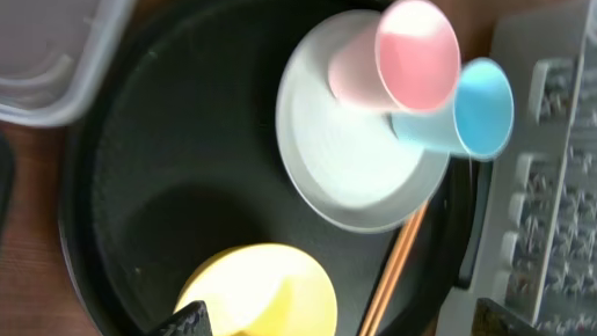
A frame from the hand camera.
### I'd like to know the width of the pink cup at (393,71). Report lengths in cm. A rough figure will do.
roughly 10 cm

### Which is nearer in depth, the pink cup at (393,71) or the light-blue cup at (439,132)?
The pink cup sits closer.

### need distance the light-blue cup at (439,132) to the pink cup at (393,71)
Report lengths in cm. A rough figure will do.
Around 7 cm, point to point.

